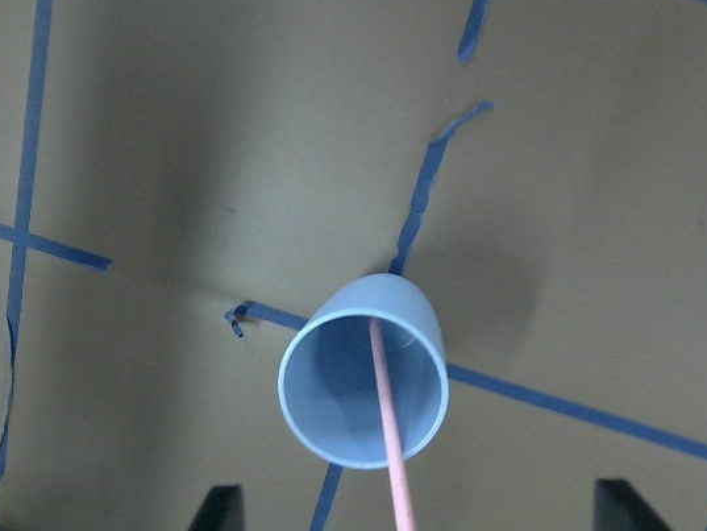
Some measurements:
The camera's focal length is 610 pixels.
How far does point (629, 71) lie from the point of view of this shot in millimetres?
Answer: Its depth is about 316 millimetres.
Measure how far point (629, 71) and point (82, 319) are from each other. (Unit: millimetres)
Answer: roughly 366 millimetres
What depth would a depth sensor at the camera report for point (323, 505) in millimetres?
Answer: That's 420 millimetres.
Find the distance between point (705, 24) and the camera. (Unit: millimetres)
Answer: It's about 304 millimetres away.
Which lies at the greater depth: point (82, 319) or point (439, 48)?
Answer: Farther: point (82, 319)
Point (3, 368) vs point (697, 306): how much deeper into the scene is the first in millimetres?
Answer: Around 90 millimetres, I think.
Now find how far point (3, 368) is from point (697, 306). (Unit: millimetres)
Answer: I'd say 454 millimetres.
